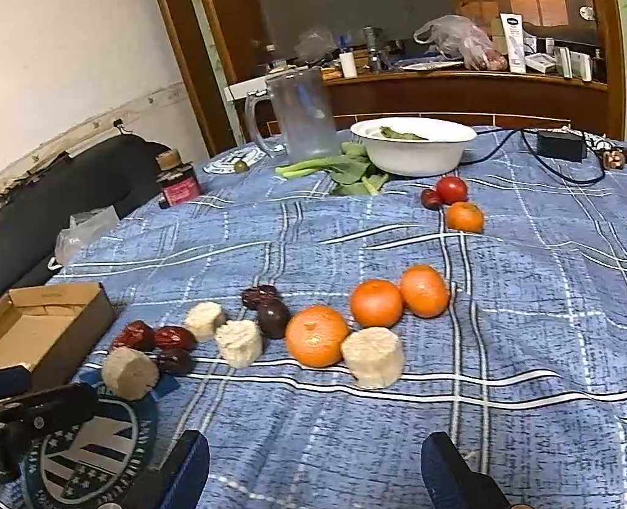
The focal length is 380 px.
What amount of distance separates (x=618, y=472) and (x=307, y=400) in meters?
0.167

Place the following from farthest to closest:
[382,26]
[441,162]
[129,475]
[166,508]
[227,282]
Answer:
[382,26] > [441,162] > [227,282] > [129,475] > [166,508]

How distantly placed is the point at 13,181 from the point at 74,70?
529 millimetres

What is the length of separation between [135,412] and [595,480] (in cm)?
26.9

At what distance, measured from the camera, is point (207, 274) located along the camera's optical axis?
344 millimetres

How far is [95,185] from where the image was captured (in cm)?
118.3

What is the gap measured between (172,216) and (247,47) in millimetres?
1119

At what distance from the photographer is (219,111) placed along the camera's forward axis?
1.570m

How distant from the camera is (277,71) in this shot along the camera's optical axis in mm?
1196

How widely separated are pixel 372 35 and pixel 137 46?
1.088m

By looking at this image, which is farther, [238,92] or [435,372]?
[238,92]

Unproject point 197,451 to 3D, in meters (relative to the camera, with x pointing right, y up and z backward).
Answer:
(-0.033, -0.053, -0.090)

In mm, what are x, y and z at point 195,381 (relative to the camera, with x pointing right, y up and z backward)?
(-78, -81, -228)

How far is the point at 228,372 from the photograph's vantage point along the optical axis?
23.0 cm

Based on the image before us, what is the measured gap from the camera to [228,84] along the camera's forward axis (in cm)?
132.0

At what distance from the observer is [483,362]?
7.49 inches

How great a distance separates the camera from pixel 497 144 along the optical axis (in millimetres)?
510

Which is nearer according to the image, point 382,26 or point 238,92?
point 382,26

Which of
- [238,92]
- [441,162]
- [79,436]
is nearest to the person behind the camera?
[79,436]

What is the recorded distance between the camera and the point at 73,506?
6.03 inches

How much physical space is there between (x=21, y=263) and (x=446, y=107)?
131.4 centimetres

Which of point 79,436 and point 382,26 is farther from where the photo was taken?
point 382,26

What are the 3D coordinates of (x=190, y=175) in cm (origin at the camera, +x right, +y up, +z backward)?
(-18.2, 12.4, -54.2)
